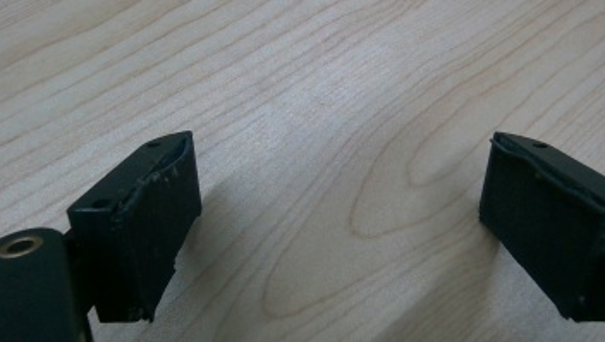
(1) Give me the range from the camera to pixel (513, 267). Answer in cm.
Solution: 9.5 cm or so.
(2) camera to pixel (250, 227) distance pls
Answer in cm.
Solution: I'd say 10.3 cm.
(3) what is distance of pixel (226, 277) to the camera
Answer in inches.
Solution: I'd estimate 3.9 in.
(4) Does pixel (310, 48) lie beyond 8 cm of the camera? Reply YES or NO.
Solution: YES
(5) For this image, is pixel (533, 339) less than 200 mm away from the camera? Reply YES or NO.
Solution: YES
